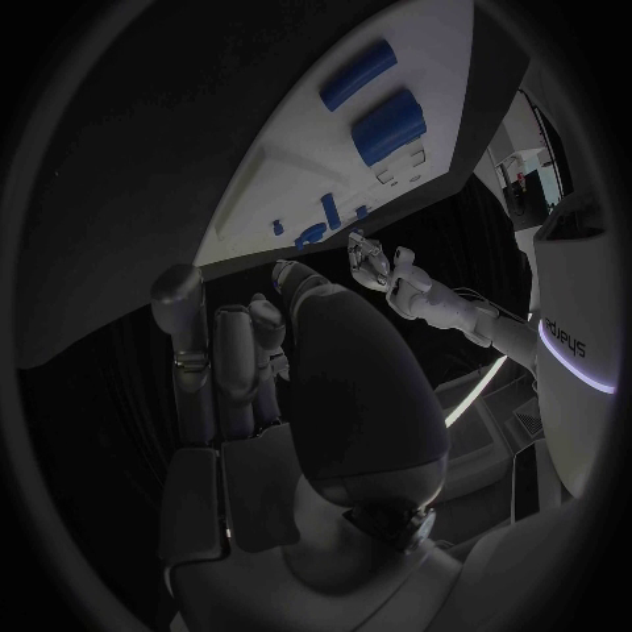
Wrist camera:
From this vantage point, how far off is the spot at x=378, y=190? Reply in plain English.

The spot at x=378, y=190 sits 28.5 centimeters from the camera.

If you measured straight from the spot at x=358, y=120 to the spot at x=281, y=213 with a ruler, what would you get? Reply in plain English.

A string stretched from the spot at x=358, y=120 to the spot at x=281, y=213 would measure 12.4 centimeters.

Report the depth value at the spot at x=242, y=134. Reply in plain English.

Relative to the camera, the spot at x=242, y=134 sits at a depth of 9.8 centimeters.

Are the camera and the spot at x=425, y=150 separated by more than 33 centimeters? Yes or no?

No.

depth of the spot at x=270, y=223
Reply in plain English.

The spot at x=270, y=223 sits 21.4 centimeters from the camera.

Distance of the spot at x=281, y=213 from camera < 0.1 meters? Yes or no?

No.

